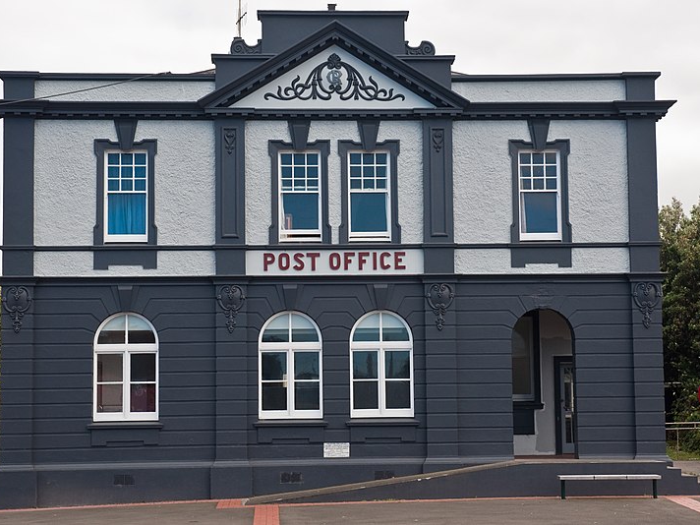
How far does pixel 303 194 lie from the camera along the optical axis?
22564mm

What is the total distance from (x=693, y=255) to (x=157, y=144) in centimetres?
2472

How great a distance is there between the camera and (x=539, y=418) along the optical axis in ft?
82.1

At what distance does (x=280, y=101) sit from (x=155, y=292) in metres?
4.62

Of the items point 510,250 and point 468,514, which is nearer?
point 468,514

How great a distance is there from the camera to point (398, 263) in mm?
22316

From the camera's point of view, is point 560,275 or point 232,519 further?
point 560,275

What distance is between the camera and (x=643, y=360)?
22163 mm

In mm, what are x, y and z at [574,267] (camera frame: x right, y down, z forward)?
(4578, 110, 22449)

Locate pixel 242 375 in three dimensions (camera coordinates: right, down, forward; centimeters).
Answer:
(-214, 224, 2200)

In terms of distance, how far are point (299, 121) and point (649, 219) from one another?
7.43 m

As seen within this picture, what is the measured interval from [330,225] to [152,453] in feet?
18.8

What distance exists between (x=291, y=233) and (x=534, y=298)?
5.11m

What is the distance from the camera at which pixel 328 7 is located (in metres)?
23.0

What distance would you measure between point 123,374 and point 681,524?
36.0 ft

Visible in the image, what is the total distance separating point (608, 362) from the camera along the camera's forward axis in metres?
22.3

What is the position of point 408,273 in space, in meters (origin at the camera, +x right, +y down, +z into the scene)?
(1.18, 0.23, 22.28)

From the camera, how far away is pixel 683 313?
4023 cm

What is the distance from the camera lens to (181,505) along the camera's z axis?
821 inches

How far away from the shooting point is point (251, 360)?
22.2 metres
